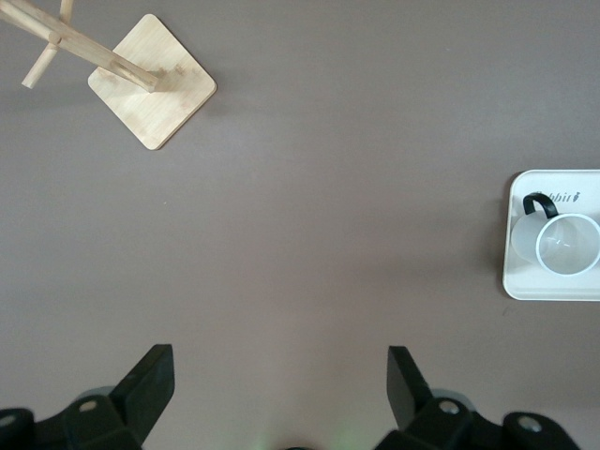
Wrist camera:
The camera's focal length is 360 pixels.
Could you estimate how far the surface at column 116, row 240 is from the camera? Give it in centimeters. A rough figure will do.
65 cm
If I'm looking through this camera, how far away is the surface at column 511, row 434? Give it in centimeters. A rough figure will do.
9 cm
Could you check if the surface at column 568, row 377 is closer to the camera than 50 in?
yep
